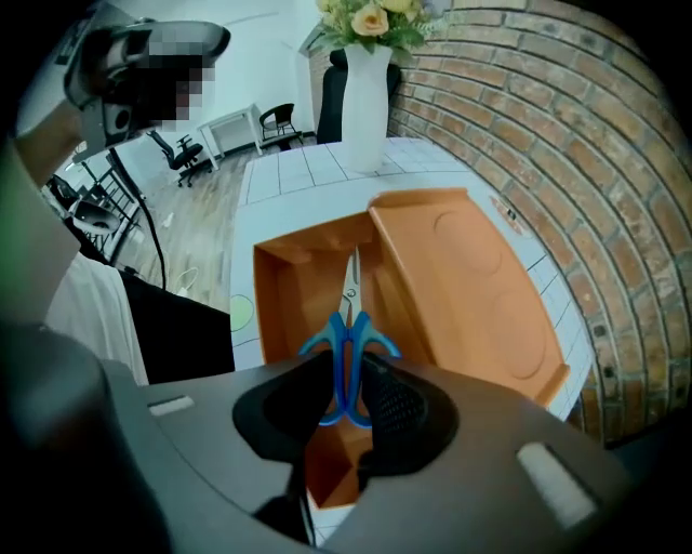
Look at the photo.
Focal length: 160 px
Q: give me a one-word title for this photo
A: scissors
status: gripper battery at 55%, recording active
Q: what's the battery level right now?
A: 55%
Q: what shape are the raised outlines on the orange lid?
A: round, like circles
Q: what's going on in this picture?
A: a gripper is holding blue-handled scissors over an open orange box on a white table, with a vase of flowers behind it and a brick wall to the right.
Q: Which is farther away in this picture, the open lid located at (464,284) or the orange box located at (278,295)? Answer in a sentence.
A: For the open lid located at (464,284) versus the orange box located at (278,295), the deeper object is the orange box.
